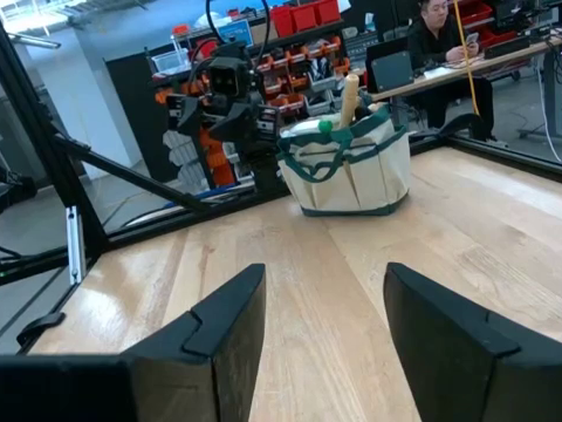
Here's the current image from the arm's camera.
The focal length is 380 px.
Operator: depth of the surface at <375, 351>
Report lengths in m.
Robot: 0.319
Operator: does the surface at <306, 341> exceed 0.64 metres in distance from the camera
Robot: Nope
Operator: Is the surface at <320, 294> less than 0.2 metres away from where the picture was taken?
Robot: Nope
